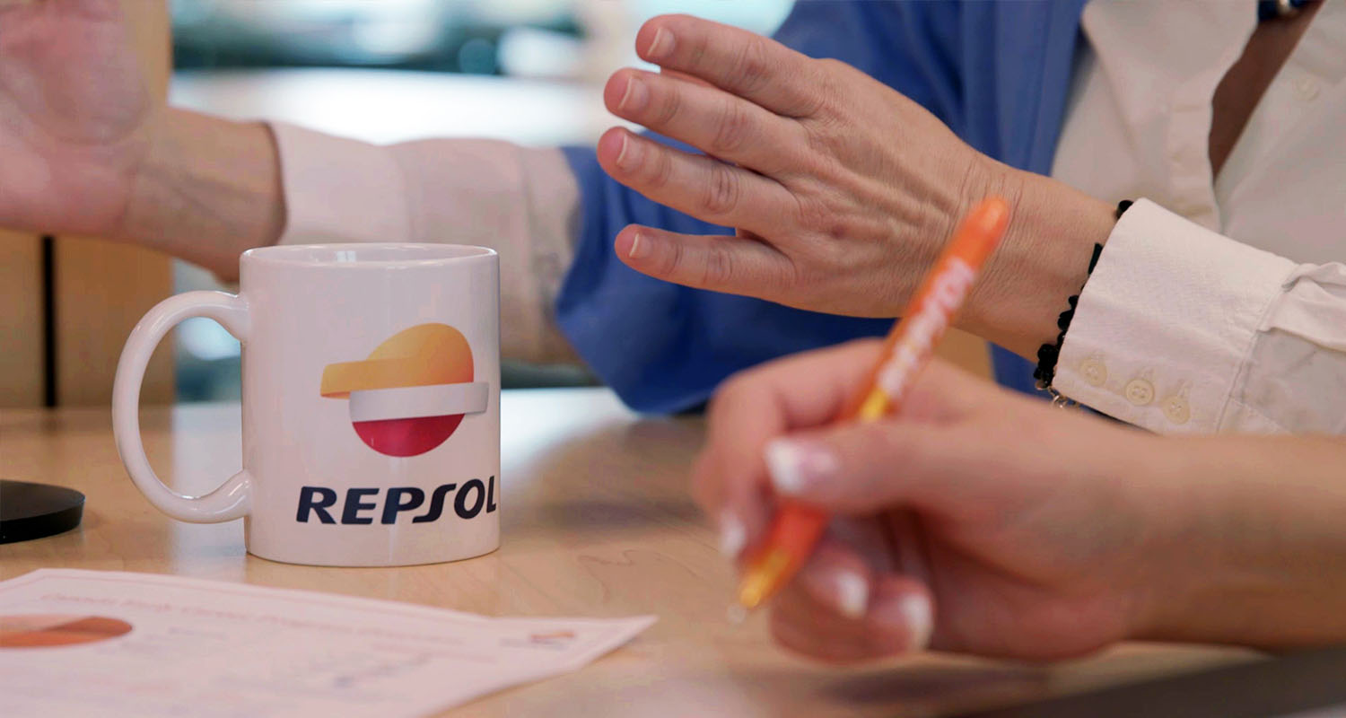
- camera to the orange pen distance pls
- Roughly 43.6 cm.
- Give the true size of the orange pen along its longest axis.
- Roughly 11.2 cm.
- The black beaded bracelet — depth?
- Roughly 68.8 cm.
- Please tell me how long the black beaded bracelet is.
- Roughly 7.8 cm.
